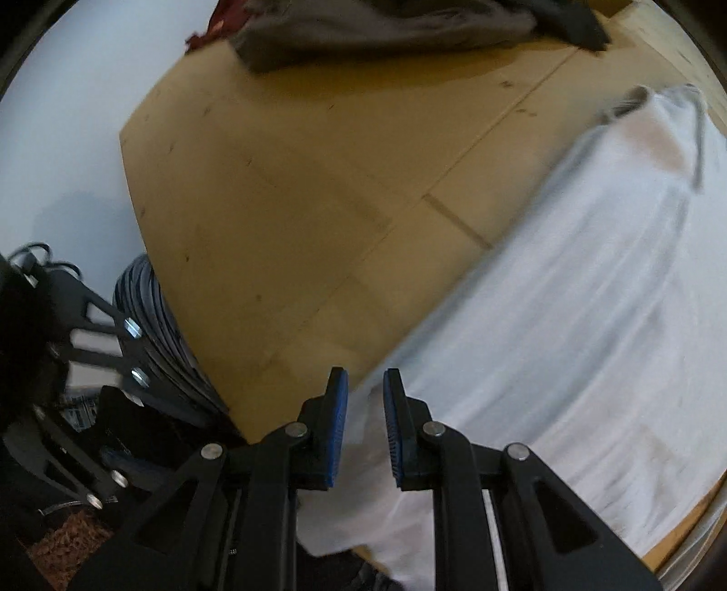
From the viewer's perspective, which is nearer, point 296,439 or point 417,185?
point 296,439

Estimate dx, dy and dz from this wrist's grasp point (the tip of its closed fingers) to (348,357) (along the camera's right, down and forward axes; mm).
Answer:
(-9, -8, 14)

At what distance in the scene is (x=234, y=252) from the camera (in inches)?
6.89

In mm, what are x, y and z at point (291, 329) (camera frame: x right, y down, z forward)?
(-41, 16, 155)

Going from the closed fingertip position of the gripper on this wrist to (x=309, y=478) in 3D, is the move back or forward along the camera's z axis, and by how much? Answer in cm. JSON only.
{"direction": "back", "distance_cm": 6.7}

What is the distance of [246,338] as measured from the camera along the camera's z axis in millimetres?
163

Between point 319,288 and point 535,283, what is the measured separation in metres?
0.11

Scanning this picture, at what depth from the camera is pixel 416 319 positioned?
137mm

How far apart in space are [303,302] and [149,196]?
0.812 feet

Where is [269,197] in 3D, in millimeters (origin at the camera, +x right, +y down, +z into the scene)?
(-64, -70, 173)

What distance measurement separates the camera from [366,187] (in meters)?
0.15

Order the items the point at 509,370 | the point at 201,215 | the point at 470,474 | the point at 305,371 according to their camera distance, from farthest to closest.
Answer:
the point at 201,215
the point at 305,371
the point at 509,370
the point at 470,474

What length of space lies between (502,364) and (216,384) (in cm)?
17.2

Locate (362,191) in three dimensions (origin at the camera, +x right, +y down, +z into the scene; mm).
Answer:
(-1, -63, 154)

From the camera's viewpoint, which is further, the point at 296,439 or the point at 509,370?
the point at 509,370

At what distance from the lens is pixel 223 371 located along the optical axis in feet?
0.54

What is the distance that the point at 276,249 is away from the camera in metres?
0.17

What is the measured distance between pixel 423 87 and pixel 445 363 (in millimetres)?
183

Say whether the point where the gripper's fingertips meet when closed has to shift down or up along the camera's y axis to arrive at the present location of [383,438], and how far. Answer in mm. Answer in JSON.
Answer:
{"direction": "down", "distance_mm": 29}

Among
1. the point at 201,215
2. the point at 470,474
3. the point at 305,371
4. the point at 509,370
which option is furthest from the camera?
the point at 201,215

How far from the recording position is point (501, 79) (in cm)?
13.8

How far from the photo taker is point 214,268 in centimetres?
17.9

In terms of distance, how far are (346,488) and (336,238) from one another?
0.14 m

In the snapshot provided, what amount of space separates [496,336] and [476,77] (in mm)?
181

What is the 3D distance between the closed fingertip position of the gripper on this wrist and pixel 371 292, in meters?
0.04

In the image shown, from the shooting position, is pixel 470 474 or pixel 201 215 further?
pixel 201 215

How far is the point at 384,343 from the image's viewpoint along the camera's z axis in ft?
0.46
